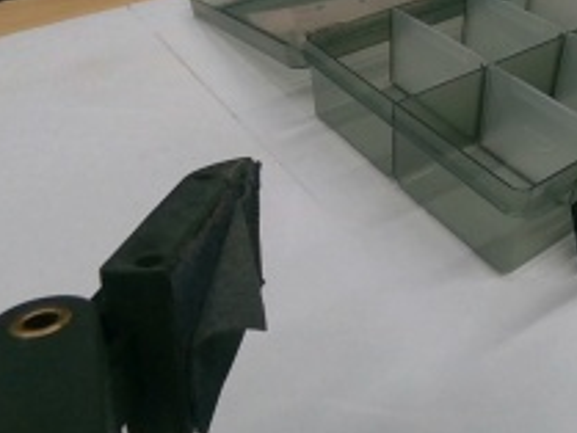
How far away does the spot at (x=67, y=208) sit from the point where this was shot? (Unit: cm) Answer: 25.3 centimetres
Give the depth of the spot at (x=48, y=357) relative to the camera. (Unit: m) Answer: 0.069 metres
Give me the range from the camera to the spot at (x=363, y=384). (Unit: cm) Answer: 18.2 centimetres
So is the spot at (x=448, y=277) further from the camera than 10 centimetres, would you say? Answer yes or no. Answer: Yes
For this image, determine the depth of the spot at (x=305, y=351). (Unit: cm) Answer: 19.3 centimetres
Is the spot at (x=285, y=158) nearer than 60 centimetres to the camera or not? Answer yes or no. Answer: Yes
